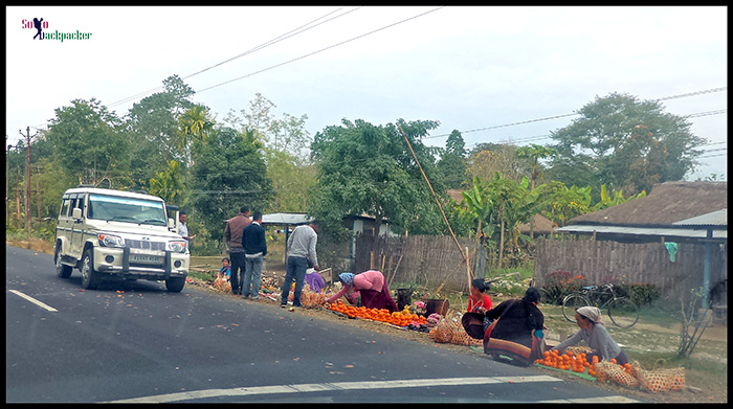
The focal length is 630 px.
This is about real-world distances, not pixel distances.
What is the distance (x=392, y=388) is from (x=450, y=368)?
1.56m

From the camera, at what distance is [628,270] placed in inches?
728

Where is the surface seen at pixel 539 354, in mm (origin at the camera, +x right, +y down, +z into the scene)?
(2441, 2109, 8828)

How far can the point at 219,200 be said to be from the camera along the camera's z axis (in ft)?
119

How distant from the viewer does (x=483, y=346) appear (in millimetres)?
9922

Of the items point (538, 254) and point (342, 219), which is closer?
point (538, 254)

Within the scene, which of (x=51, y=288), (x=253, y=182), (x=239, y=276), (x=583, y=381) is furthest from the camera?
(x=253, y=182)

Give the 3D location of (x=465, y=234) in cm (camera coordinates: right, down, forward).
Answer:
(459, 141, 2905)

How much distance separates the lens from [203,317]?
35.9 ft

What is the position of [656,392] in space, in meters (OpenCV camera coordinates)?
(3.49, 2.27, 7.55)

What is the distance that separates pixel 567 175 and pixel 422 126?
30110 millimetres

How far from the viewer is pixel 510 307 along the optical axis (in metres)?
8.92

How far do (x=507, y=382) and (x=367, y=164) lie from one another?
16835 millimetres

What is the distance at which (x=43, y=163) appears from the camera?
58.0 metres

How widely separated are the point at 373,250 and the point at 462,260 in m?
5.62

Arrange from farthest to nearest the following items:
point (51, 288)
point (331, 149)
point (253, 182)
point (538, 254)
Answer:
point (253, 182)
point (331, 149)
point (538, 254)
point (51, 288)

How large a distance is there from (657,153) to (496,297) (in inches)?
1115

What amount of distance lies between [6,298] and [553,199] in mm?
24041

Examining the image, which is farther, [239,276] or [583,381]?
[239,276]

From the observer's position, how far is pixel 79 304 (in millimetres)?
11391

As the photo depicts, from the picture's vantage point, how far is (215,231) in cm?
3753

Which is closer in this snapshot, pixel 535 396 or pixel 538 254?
pixel 535 396

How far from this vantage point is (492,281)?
22.7 metres
